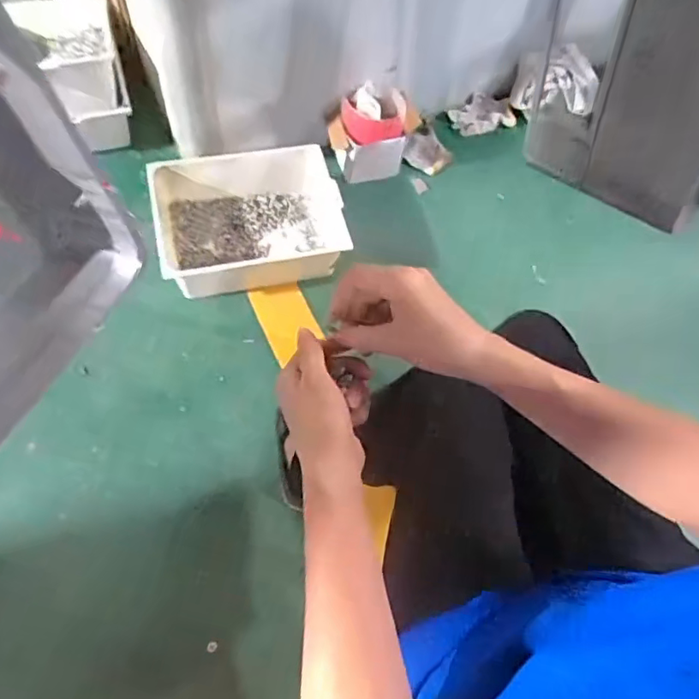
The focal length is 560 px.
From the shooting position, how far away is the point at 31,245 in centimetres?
54.1

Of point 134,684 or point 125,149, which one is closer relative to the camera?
point 134,684

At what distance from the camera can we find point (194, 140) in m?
1.176

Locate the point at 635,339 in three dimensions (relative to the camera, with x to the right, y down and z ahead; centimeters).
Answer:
(86.0, -3.0, 169.9)

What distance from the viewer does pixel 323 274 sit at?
1.113m

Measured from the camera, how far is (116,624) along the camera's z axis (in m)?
0.796

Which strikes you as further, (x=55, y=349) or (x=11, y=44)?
(x=55, y=349)

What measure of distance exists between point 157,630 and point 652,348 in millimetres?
1513

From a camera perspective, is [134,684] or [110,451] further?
[110,451]

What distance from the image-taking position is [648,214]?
0.646 meters

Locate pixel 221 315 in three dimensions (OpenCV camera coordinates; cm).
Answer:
(-24.9, -6.6, 109.6)

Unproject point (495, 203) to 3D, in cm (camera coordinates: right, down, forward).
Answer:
(35.7, -35.7, 138.0)

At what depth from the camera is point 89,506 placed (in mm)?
919

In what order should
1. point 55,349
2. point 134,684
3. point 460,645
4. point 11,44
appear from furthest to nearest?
point 134,684
point 55,349
point 460,645
point 11,44

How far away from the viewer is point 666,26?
1.589 feet

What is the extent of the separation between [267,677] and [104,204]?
28.56 inches

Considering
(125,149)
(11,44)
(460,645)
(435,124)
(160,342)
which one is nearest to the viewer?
(11,44)

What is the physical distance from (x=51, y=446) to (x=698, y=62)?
3.326 feet

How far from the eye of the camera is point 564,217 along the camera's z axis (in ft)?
4.781

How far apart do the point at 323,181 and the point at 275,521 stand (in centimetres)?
67.8

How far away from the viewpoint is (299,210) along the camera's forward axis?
48.44 inches

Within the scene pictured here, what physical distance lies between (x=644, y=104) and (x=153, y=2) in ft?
2.780

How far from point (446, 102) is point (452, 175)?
2.084 feet
